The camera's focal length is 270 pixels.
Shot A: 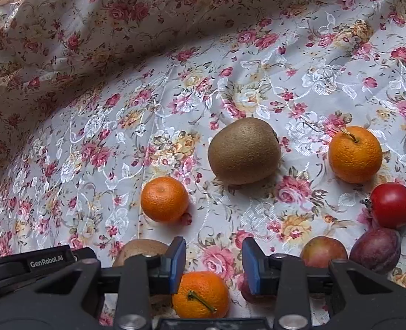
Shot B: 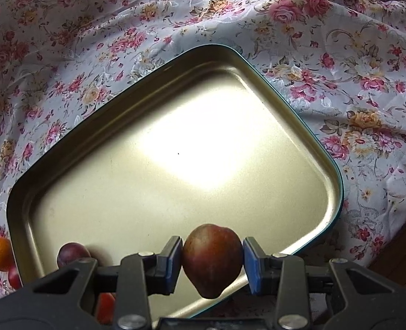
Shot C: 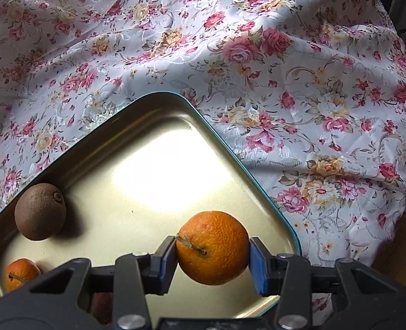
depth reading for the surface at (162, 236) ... 22.4 centimeters
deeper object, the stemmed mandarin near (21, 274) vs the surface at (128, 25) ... the surface at (128, 25)
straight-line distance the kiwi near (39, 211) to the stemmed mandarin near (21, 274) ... 6.7 centimeters
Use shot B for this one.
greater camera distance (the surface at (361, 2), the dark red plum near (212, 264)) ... the surface at (361, 2)
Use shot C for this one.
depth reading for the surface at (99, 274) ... 8.4 centimeters
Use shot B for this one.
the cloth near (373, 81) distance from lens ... 22.9 centimeters
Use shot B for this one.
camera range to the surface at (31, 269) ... 24.5 centimeters
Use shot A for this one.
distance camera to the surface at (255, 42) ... 29.7 centimeters
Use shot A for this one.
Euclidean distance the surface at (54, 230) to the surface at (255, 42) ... 33.4 centimeters
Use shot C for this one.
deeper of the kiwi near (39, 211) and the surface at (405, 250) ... the surface at (405, 250)
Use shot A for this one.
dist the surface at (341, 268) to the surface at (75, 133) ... 37.6 centimeters
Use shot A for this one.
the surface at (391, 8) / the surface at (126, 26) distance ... 34.7 centimeters
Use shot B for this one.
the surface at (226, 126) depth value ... 24.8 centimeters
